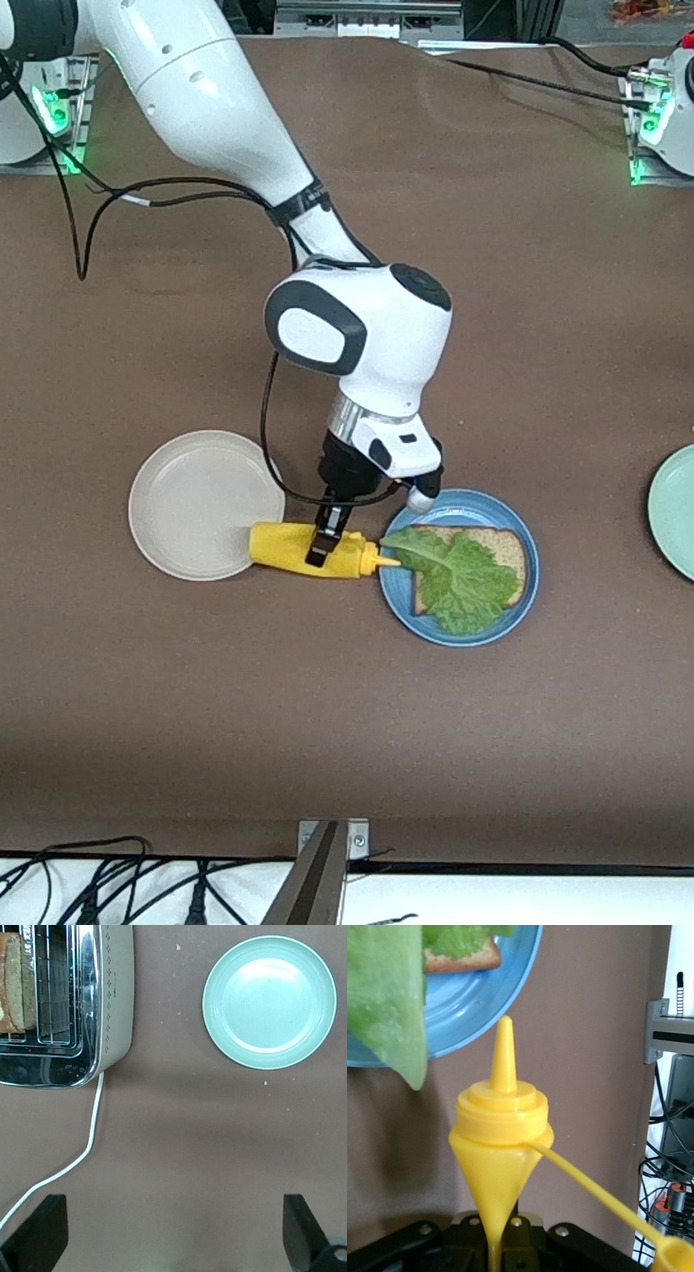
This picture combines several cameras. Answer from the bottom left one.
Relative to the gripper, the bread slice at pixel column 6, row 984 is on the left.
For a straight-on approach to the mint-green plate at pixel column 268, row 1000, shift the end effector 11.6cm to the right and 12.4cm up.
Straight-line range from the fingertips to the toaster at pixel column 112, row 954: 34.6cm.
